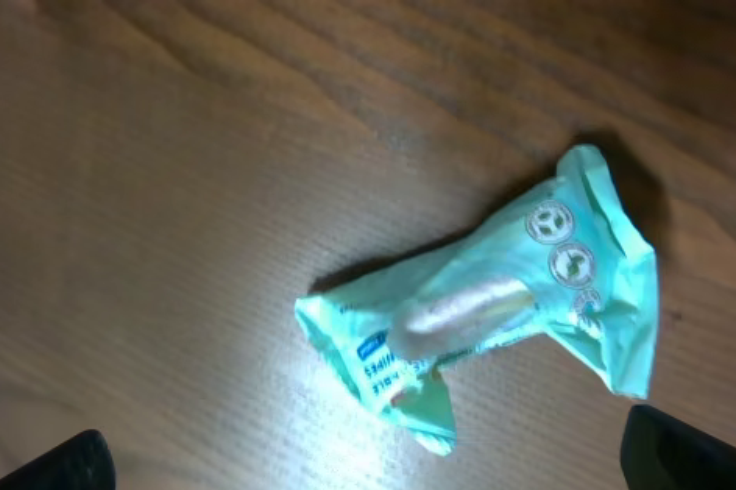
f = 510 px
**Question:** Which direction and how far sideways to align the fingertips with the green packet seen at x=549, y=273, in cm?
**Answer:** Close to 5.8 cm to the right.

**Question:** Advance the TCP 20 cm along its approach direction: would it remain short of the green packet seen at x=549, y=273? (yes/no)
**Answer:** No

